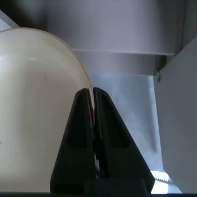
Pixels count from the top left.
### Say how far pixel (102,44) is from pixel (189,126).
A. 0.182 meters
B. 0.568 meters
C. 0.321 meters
C

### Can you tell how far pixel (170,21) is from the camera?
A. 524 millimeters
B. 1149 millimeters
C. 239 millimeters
A

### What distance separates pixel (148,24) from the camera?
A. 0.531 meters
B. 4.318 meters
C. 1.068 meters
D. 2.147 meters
A

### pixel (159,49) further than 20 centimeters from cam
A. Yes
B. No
A

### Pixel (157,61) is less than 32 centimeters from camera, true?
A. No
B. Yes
A

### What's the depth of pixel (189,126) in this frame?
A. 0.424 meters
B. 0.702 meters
A

